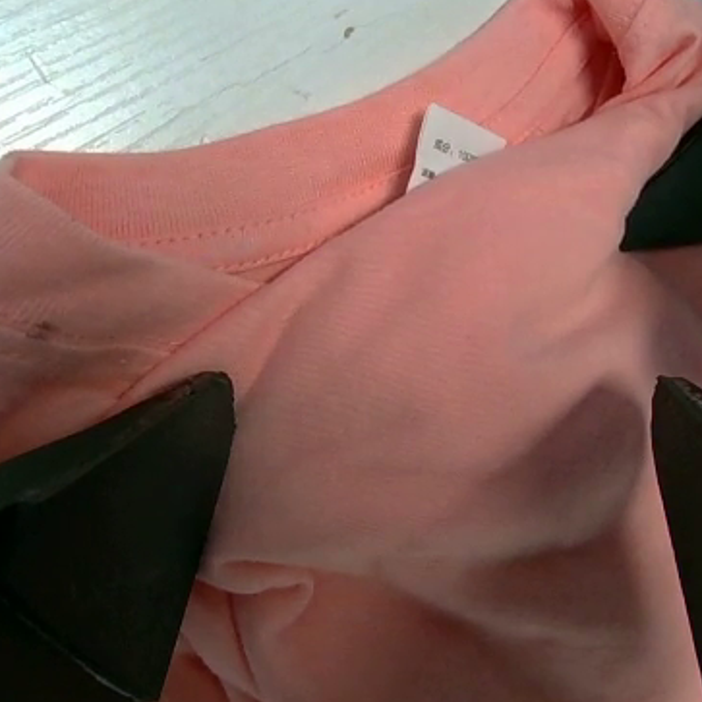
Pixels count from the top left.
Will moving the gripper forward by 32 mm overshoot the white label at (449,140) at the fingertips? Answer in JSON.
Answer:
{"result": false}
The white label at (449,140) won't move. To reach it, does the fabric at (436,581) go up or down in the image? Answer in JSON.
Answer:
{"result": "up"}
